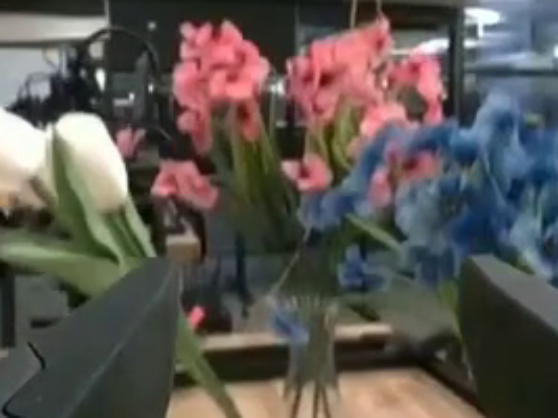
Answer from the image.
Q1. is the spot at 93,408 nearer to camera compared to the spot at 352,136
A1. Yes.

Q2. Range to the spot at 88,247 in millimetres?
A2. 285 millimeters.

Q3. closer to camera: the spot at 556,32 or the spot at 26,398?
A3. The spot at 26,398.

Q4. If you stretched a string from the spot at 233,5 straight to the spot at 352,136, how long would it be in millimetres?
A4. 4137 millimeters.

